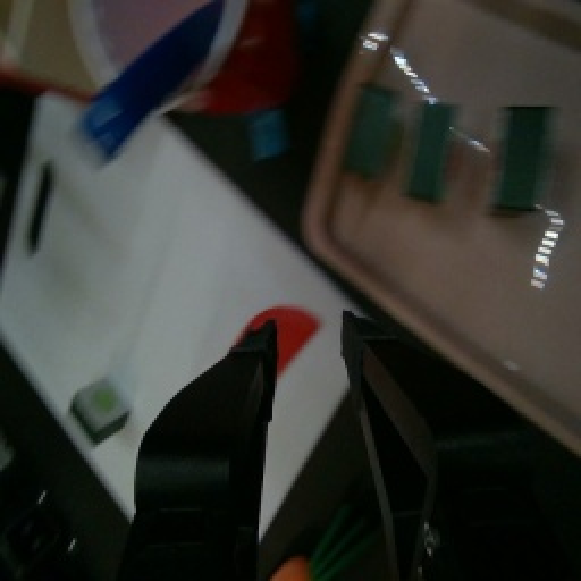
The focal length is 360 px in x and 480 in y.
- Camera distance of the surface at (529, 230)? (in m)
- 0.197 m
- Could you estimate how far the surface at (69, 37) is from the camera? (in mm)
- 236 mm
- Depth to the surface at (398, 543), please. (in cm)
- 10.0 cm
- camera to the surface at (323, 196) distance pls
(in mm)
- 236 mm
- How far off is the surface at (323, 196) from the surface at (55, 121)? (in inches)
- 10.9 in
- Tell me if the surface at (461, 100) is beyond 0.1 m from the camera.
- yes
